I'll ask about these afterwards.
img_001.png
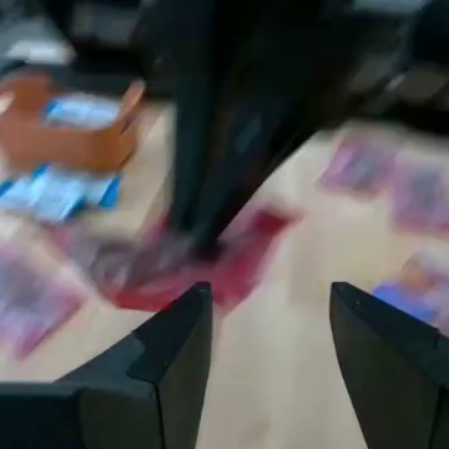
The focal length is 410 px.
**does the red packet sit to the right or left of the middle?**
left

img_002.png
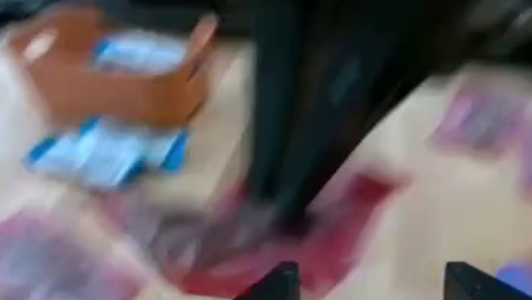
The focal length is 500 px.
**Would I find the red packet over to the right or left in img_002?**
left

